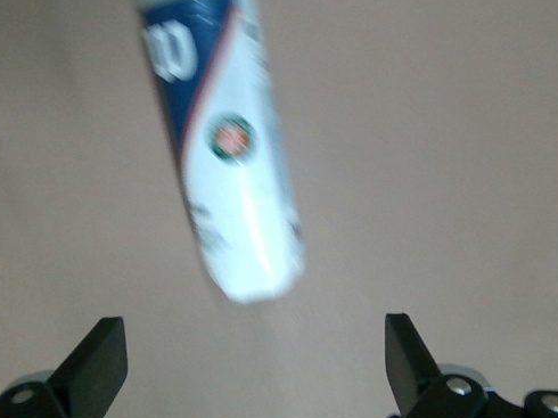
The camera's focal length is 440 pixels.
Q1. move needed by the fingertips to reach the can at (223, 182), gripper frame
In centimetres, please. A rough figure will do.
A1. left by 3 cm, up by 3 cm, forward by 14 cm

